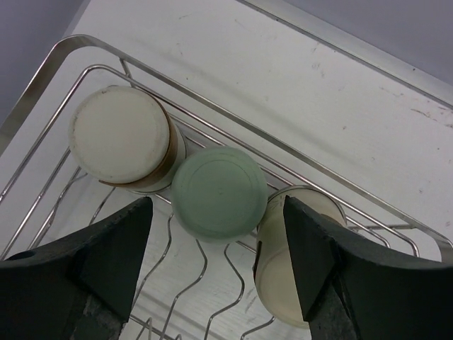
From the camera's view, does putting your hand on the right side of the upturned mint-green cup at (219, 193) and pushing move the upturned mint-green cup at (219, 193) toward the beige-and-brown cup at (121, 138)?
yes
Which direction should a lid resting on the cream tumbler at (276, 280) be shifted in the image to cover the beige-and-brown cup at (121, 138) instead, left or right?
left
